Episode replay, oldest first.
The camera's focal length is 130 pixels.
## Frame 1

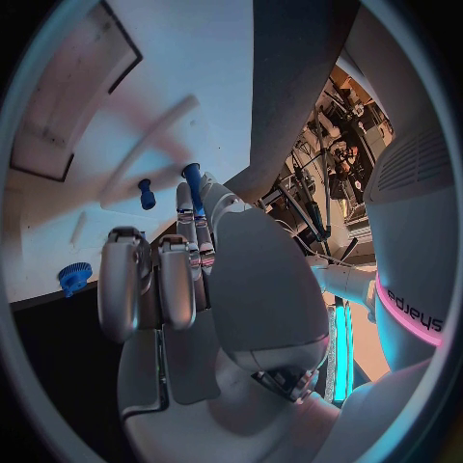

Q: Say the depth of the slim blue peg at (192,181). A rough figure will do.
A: 0.13 meters
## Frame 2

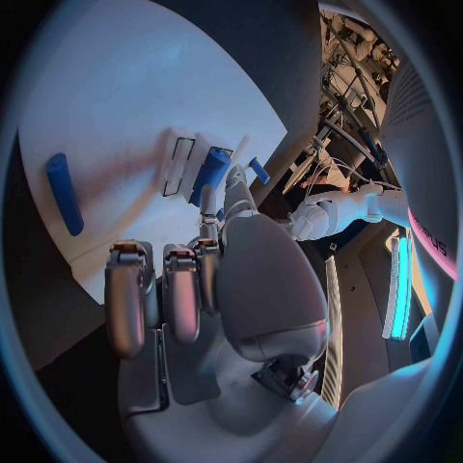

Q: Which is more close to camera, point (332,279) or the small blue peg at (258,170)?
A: The small blue peg at (258,170)
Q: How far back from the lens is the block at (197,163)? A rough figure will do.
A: 0.12 meters
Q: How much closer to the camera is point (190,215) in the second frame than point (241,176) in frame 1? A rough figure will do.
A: 0.03 meters
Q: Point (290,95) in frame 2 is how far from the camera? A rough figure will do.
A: 0.16 meters
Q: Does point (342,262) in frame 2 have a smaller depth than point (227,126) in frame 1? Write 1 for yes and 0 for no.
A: 0
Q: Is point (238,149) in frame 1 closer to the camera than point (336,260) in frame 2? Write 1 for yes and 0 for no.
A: 1
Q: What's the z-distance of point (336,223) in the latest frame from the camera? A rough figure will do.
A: 0.32 meters
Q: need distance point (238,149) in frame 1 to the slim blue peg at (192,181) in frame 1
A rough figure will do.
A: 0.08 meters
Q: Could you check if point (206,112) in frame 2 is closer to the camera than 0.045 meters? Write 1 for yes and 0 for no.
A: 0
